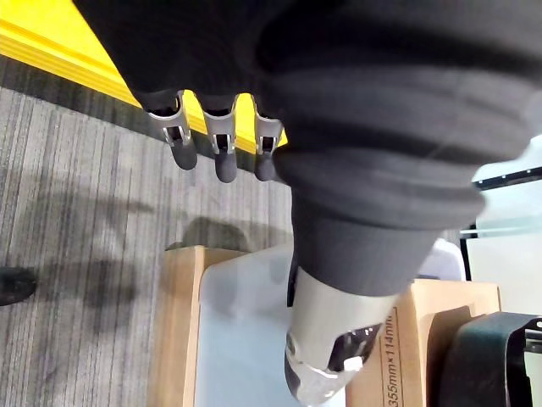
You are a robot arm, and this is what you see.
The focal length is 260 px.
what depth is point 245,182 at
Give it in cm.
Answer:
Roughly 76.0 cm
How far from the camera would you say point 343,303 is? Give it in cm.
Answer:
Roughly 8.1 cm
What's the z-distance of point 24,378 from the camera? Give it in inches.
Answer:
Roughly 16.3 in
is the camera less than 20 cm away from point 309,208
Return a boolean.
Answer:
True
